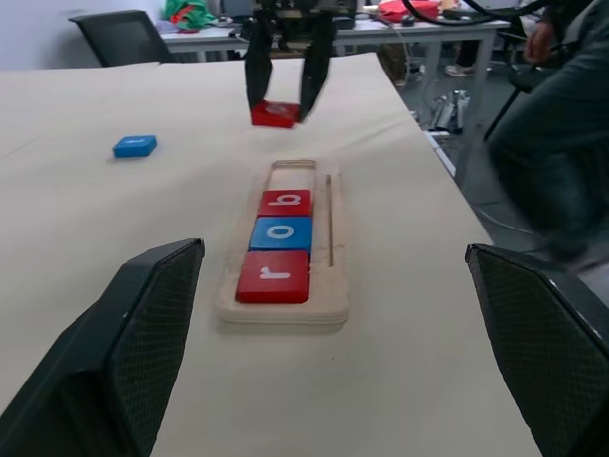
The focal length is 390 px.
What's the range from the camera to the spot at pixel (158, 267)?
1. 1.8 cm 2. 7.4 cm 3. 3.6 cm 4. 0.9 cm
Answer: 2. 7.4 cm
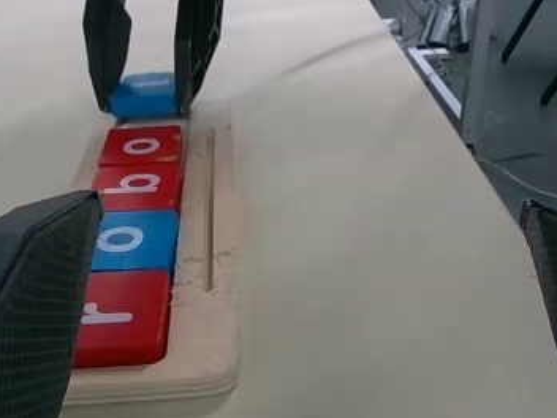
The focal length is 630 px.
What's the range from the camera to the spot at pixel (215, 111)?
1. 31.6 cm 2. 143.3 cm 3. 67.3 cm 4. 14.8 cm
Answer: 1. 31.6 cm
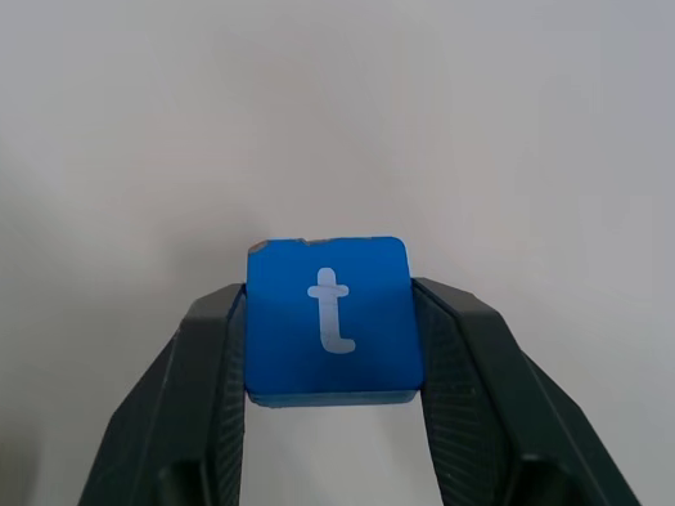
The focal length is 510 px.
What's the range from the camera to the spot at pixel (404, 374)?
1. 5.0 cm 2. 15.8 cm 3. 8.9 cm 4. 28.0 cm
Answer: 3. 8.9 cm
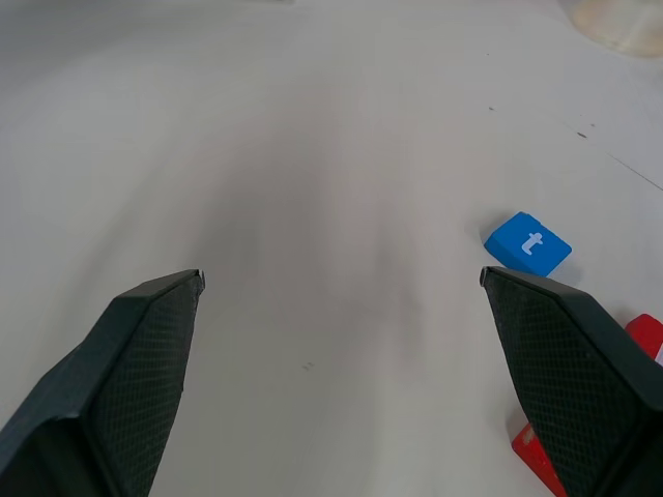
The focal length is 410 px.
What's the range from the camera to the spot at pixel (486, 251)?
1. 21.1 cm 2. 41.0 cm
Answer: 1. 21.1 cm
